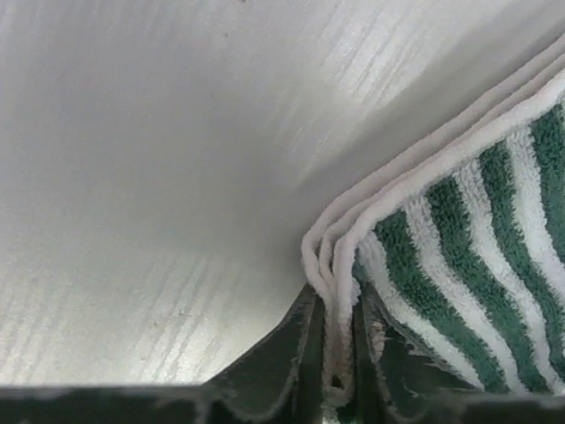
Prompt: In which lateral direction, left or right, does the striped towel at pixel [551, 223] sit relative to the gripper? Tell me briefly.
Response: The striped towel at pixel [551, 223] lies to the gripper's right.

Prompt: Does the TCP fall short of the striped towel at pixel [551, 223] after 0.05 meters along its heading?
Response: No.

